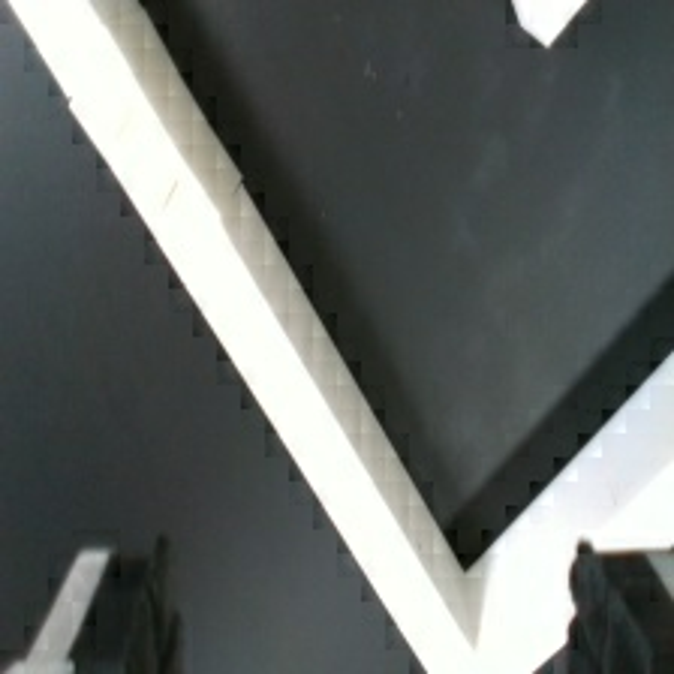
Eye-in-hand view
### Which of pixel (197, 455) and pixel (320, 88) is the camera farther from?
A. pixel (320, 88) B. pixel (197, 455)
B

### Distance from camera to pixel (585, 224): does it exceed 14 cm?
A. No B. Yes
B

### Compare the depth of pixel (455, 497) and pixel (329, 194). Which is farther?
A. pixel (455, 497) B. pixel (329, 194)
A

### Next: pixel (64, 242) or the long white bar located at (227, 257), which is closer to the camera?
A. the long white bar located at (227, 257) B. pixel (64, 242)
A

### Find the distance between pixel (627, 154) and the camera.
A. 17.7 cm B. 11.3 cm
A

